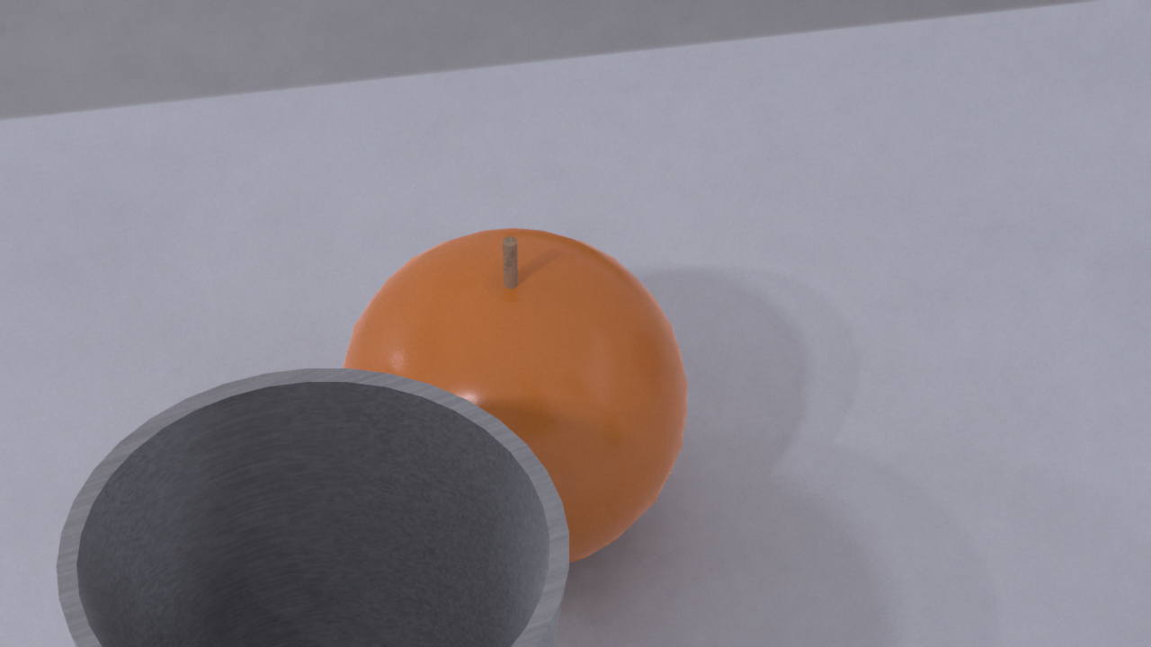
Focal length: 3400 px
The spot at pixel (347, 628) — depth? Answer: 56.4 centimetres
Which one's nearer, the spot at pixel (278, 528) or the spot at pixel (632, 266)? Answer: the spot at pixel (278, 528)
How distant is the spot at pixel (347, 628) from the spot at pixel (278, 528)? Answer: 2.5 centimetres
